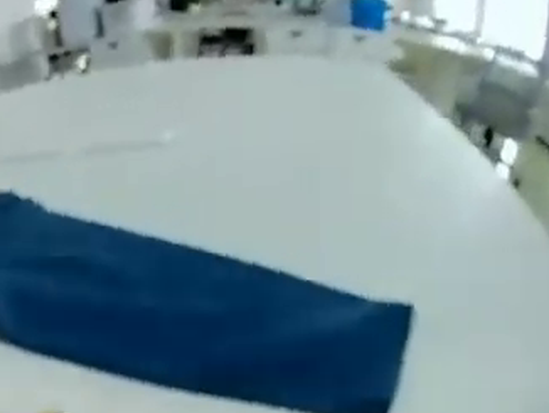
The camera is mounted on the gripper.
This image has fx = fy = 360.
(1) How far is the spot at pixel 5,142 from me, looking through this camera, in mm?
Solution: 502 mm or so.
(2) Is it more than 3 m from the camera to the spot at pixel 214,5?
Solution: Yes.
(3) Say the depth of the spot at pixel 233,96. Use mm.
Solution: About 605 mm from the camera.
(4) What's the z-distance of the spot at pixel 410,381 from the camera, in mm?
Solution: Close to 180 mm.
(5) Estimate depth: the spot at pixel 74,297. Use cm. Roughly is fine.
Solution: That's 22 cm.
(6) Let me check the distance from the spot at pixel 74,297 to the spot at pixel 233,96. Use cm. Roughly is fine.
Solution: I get 47 cm.
